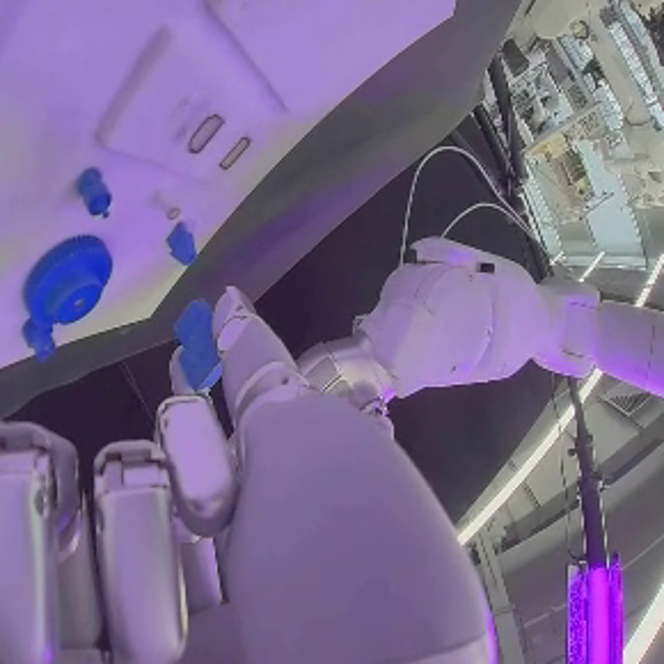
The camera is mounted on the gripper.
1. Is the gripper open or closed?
The thumb and a finger are closed on a small blue piece.
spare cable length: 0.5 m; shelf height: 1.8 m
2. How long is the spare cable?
0.5 m
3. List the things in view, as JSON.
["robot hand", "robot arm", "blue gear", "small blue pieces", "pale surface", "white cables", "glowing purple light"]
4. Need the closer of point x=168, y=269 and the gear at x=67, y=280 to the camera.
Pretty sure it's the gear at x=67, y=280.
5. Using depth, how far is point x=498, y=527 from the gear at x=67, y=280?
About 148.3 inches.
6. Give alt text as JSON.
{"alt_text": "A robot hand holding a small blue piece beside a pale surface with other blue parts, under purple light"}
